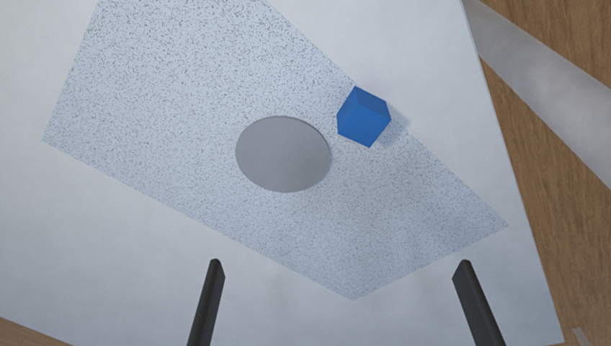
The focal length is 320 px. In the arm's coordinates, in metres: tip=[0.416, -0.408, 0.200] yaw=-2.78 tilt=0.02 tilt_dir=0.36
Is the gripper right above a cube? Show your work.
Cube: at (362, 117)
Spot straight below the gripper: (328, 71)
Gap right in the picture ≈ 0.029 m
Gap up in the picture ≈ -0.026 m
Picture right, in the arm's axes = (cos(yaw), sin(yaw)) = (cos(-2.78), sin(-2.78)) = (-0.935, -0.354)
Picture up, in the arm's axes = (-sin(yaw), cos(yaw)) = (0.354, -0.935)
Move = gap right * picture right + gap up * picture up = 0.029 * (-0.935, -0.354) + (-0.026) * (0.354, -0.935) = (-0.036, 0.014) m
Goal = tip + move = (0.416, -0.408) + (-0.036, 0.014) = (0.380, -0.394) m
Length of the move = sqrt((-0.036)^2 + 0.014^2) = 0.039 m
Lined up (within 0.02 m)? 0.039 >= 0.02, so no
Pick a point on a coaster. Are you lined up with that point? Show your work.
Coaster: at (282, 153)
Spot straight below the gripper: (328, 71)
Gap right in the picture ≈ -0.046 m
Gap up in the picture ≈ -0.087 m
Picture right, in the arm's axes = (cos(yaw), sin(yaw)) = (cos(-2.78), sin(-2.78)) = (-0.935, -0.354)
Picture up, in the arm's axes = (-sin(yaw), cos(yaw)) = (0.354, -0.935)
Move = gap right * picture right + gap up * picture up = -0.046 * (-0.935, -0.354) + (-0.087) * (0.354, -0.935) = (0.012, 0.098) m
Goal = tip + move = (0.416, -0.408) + (0.012, 0.098) = (0.428, -0.310) m
Length of the move = sqrt(0.012^2 + 0.098^2) = 0.099 m
Lined up (within 0.02 m)? 0.099 >= 0.02, so no
